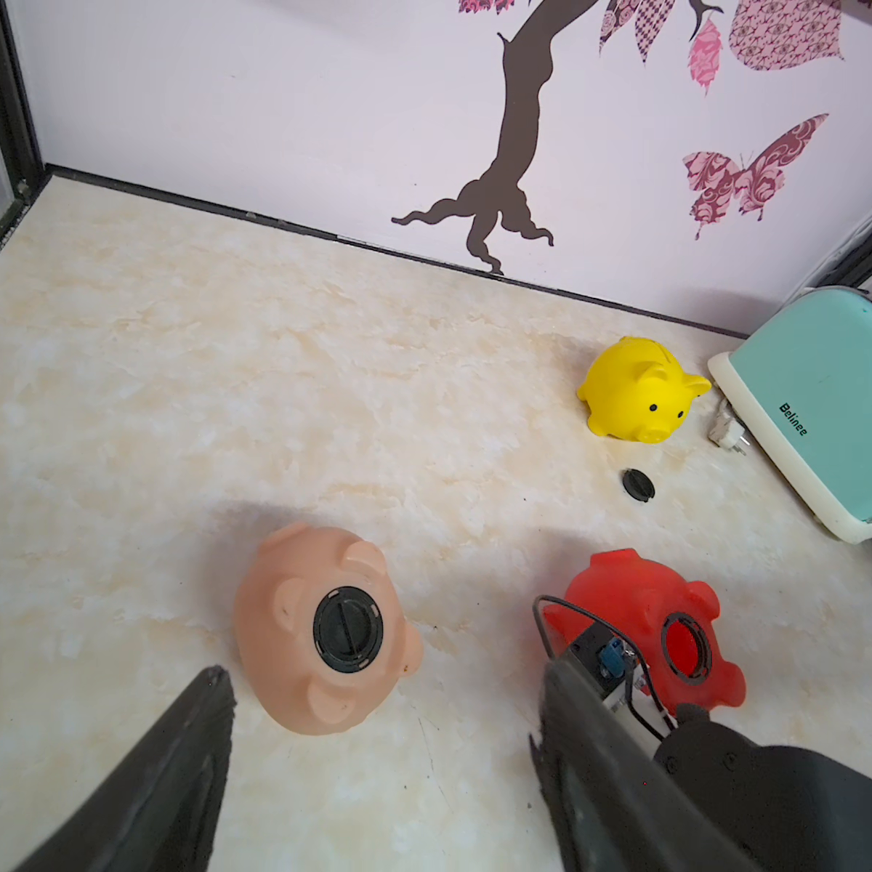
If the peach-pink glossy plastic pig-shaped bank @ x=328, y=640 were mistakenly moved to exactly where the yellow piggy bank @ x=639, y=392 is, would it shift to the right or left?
Right.
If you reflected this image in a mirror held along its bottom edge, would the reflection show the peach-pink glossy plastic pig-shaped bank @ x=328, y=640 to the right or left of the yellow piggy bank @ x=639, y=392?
Left.
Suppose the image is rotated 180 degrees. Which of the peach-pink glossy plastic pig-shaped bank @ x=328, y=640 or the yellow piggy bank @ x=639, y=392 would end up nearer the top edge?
The peach-pink glossy plastic pig-shaped bank.
